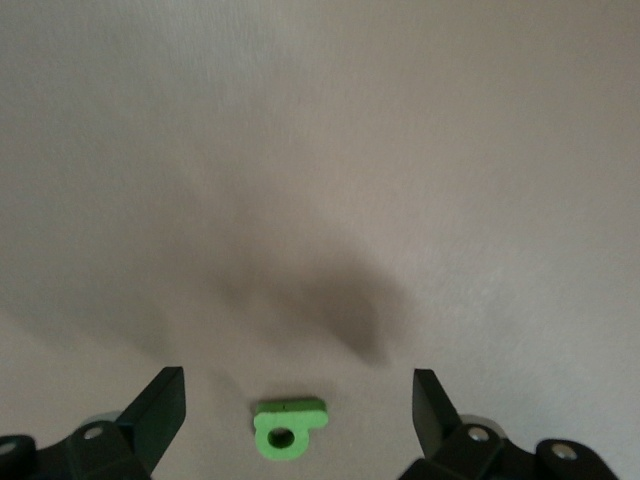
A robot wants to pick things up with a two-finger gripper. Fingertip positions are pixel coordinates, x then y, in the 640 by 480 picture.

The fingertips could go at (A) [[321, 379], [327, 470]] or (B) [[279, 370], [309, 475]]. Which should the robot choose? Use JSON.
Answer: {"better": "B", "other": "slips"}

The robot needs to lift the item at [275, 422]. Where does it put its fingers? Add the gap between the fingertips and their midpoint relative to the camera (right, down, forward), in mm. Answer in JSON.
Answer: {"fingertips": [[290, 380], [294, 472]], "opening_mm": 46, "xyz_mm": [-14, 82, 173]}

